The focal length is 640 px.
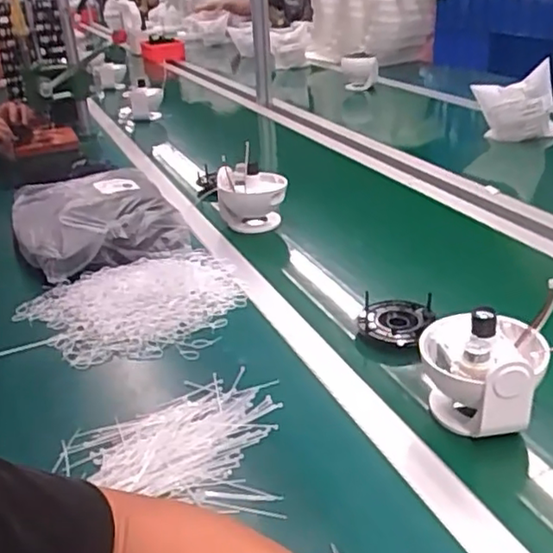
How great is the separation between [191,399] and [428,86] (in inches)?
68.41

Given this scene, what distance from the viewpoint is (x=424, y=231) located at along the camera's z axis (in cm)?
125.7

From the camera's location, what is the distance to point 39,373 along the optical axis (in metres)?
0.76

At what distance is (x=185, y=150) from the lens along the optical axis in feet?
6.12

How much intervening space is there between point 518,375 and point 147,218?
24.28 inches

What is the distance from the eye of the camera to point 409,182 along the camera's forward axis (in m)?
1.28

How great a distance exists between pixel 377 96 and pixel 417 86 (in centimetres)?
12.6

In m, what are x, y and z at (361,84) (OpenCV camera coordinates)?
(0.269, -0.604, 2.019)

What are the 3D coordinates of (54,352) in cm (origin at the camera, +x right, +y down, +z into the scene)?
(-27.1, 9.3, 78.0)

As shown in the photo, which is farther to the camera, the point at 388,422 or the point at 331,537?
the point at 388,422

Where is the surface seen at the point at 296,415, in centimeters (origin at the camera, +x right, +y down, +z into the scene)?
(2.0, 14.2, 66.0)

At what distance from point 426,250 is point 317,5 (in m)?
1.41

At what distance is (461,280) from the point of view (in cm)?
120.4

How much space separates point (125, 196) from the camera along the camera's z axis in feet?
3.43

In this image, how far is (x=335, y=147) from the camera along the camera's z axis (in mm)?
1553

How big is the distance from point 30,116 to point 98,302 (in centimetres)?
77.6

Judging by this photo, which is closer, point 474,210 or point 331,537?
point 331,537

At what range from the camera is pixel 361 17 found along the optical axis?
2.34m

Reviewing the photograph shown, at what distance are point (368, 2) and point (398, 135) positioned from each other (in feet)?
1.81

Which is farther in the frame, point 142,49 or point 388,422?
point 142,49

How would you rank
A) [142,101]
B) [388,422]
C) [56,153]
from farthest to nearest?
1. [142,101]
2. [56,153]
3. [388,422]

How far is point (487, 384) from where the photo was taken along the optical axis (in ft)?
1.89

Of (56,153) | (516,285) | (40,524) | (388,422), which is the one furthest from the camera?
(56,153)
